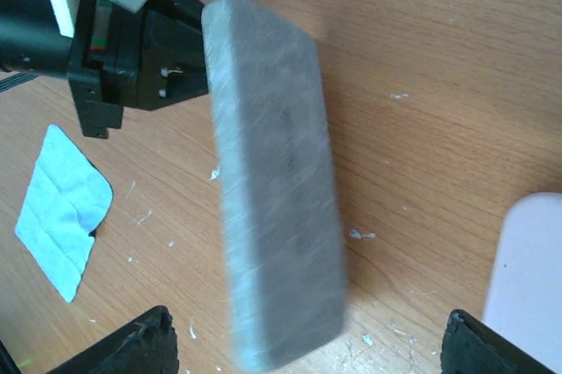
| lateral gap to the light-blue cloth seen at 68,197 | 0.235 m left |
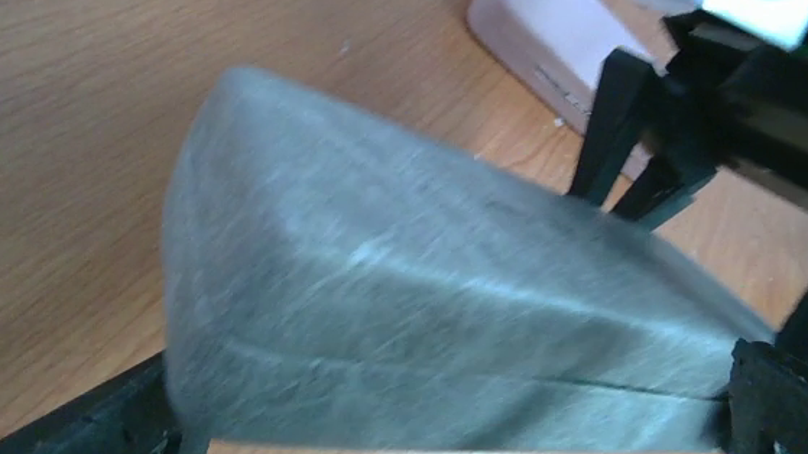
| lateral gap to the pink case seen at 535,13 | 0.035 m right |
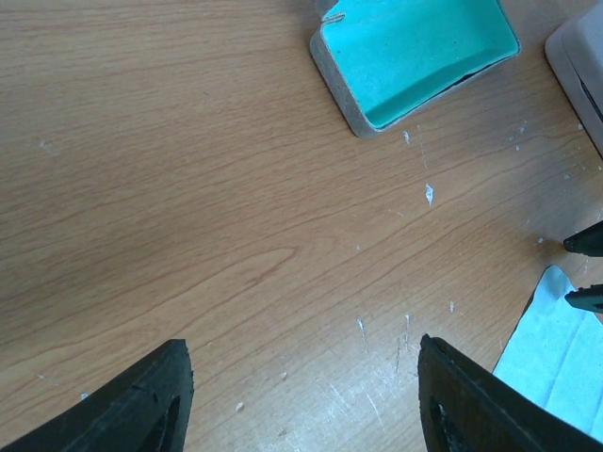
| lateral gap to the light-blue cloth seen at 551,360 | 0.176 m right |
